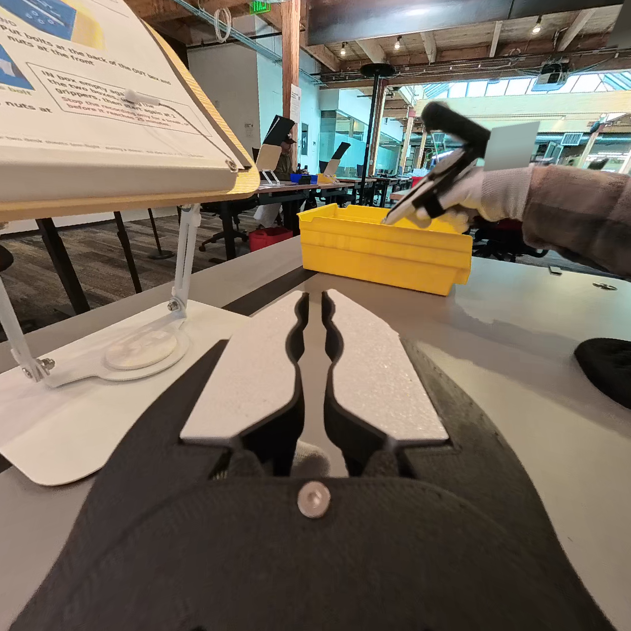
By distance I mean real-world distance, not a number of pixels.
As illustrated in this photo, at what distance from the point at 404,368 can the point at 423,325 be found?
0.990 feet

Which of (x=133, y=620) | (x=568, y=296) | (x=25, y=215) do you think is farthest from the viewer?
(x=568, y=296)

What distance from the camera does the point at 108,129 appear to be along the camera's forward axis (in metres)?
0.191

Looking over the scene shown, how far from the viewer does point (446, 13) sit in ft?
9.816

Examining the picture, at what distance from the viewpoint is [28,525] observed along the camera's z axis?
147mm

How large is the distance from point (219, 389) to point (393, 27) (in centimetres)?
482.7

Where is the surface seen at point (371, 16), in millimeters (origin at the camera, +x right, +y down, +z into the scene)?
(693, -3675, 3255)

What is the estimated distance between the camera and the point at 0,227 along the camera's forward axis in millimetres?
147

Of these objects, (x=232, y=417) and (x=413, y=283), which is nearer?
(x=232, y=417)

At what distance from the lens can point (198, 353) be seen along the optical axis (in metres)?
0.278

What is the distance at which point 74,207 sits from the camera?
0.519 feet

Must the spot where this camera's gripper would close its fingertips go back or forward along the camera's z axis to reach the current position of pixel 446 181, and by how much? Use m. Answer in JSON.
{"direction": "forward", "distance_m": 0.251}

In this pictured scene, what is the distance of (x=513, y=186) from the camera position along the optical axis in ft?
1.181

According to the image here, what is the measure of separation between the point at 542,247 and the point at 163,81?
1.677ft

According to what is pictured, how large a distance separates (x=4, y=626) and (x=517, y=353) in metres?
0.432

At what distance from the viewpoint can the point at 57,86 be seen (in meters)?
0.181

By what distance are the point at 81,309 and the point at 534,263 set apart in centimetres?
407.5

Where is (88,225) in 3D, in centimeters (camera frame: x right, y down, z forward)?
(-327.6, -129.5, 382.8)

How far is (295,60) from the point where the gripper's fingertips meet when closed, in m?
5.066

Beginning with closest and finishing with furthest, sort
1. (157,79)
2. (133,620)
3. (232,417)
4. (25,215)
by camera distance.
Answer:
(133,620) < (232,417) < (25,215) < (157,79)

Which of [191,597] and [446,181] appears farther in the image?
[446,181]

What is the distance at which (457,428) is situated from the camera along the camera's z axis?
0.065 metres

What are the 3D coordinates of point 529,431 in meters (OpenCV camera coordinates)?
(0.176, 0.095, 0.218)

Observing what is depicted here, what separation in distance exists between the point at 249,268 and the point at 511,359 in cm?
43.8

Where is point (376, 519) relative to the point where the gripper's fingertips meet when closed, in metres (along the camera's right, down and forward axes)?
(0.010, 0.046, -0.096)

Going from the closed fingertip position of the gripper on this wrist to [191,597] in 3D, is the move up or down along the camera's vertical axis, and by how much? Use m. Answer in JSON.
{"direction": "down", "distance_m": 0.051}

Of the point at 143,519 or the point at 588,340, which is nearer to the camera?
the point at 143,519
